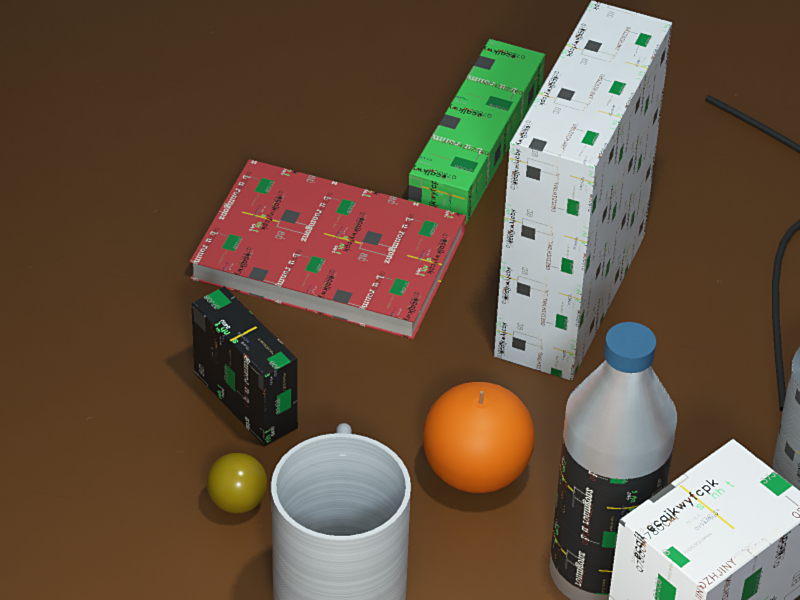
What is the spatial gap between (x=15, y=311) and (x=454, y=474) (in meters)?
0.359

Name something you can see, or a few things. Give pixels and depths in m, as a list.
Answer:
- box (245, 366): 1.740 m
- bottle (609, 460): 1.580 m

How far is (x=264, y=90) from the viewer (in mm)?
2032

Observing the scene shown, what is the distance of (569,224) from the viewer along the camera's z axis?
5.646ft

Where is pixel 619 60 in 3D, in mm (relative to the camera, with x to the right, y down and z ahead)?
(148, -162, 1751)

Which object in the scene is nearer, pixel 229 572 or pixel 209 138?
pixel 229 572

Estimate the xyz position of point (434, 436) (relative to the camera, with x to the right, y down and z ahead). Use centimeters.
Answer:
(2.3, 9.0, 171.7)

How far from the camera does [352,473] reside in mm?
1664

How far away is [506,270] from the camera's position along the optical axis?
69.84 inches

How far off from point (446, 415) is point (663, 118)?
0.415 meters

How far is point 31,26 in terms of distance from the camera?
81.87 inches

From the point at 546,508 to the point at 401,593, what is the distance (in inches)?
5.33

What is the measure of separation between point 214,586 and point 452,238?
34.8cm

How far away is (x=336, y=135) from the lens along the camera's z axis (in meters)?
1.998

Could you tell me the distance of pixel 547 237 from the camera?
173.7 centimetres

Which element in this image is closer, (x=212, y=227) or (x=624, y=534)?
(x=624, y=534)

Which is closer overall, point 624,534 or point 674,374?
point 624,534

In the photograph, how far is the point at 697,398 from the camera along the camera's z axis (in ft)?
5.956
